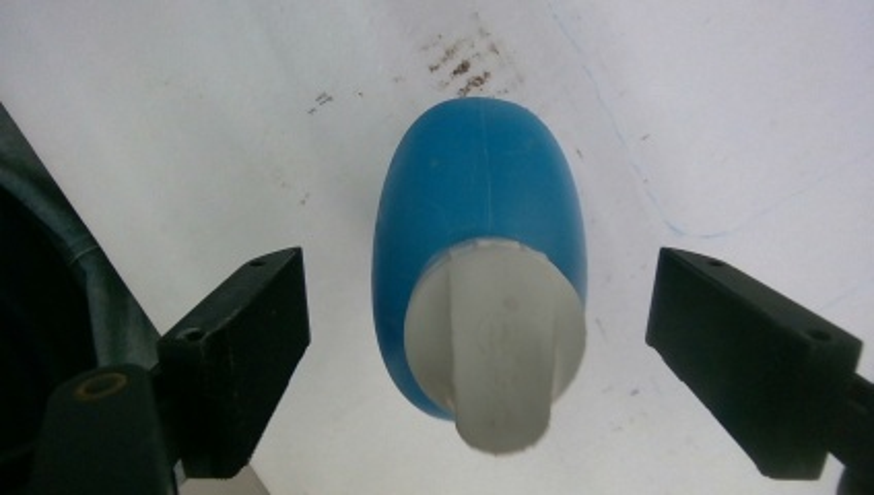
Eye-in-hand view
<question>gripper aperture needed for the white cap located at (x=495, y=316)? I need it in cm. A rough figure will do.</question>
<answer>3 cm</answer>
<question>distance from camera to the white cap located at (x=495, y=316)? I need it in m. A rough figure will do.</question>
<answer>0.07 m</answer>
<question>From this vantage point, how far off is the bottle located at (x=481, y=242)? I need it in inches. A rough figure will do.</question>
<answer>3 in</answer>
